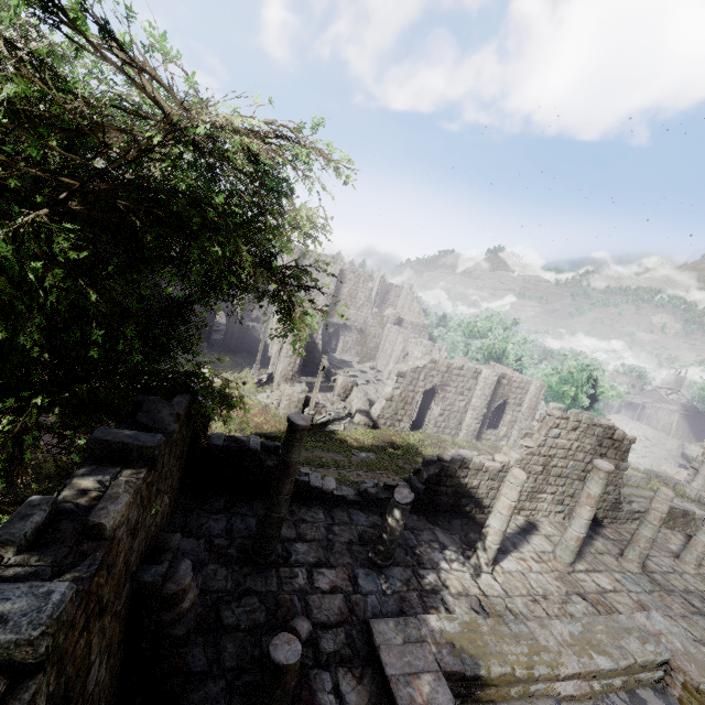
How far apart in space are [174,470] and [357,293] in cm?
3814

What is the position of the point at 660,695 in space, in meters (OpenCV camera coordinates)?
(7.70, 8.58, 8.81)

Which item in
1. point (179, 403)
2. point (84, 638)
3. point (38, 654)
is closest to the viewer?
point (38, 654)

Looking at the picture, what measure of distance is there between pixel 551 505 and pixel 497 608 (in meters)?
6.94

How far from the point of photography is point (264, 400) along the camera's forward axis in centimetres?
2447

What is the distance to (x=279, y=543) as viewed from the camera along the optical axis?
991cm

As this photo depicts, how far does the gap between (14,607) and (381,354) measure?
144 feet

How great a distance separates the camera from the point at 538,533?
13.9 meters

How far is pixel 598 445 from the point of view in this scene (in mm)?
14922

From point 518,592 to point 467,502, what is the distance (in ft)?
11.4

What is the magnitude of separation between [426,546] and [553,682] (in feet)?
13.6

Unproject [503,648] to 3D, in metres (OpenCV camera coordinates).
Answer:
(3.54, 6.92, 8.25)

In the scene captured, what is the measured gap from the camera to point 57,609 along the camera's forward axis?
2.36m

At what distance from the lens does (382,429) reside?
25.7 meters

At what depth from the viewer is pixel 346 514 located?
11930mm

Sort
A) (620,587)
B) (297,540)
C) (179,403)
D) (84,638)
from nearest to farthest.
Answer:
(84,638), (179,403), (297,540), (620,587)

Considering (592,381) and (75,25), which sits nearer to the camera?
(75,25)

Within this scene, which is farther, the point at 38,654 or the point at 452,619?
the point at 452,619

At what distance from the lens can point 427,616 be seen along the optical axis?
27.8 feet

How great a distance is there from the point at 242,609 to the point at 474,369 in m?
22.7

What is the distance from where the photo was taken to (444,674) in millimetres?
7316

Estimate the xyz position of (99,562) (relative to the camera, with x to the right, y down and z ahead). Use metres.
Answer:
(-2.19, 1.82, 3.06)
